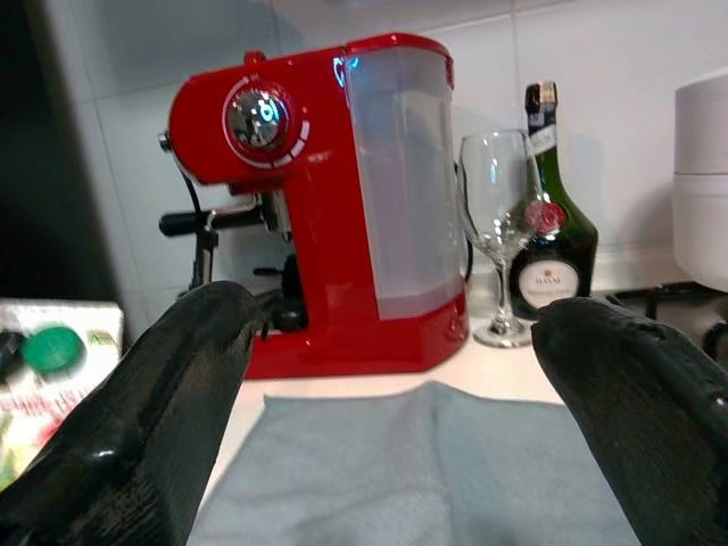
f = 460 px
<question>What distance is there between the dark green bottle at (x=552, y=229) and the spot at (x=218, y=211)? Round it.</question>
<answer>about 14 in</answer>
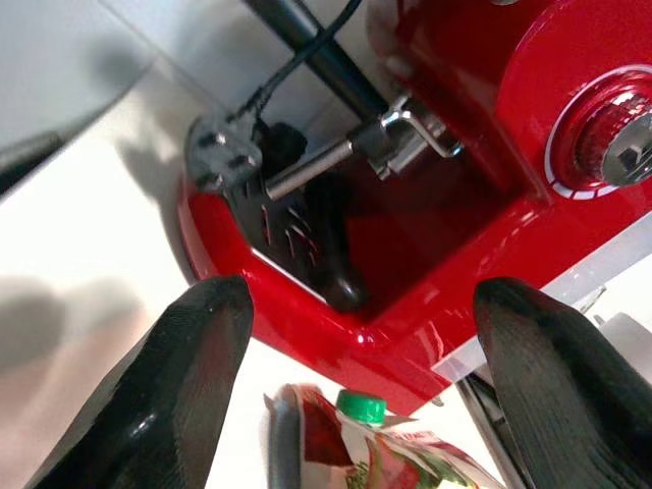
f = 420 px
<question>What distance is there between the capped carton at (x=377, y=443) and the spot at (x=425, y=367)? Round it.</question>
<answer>about 6 in</answer>
